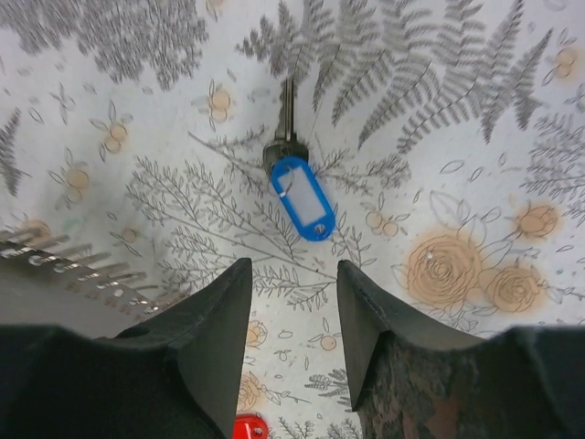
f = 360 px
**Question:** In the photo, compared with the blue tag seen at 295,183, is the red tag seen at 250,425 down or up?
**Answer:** down

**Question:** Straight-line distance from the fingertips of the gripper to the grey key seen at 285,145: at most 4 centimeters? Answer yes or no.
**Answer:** no

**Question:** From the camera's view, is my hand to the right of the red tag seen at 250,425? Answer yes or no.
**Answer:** yes

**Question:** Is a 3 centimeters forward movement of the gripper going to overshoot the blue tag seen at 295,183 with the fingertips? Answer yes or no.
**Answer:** no

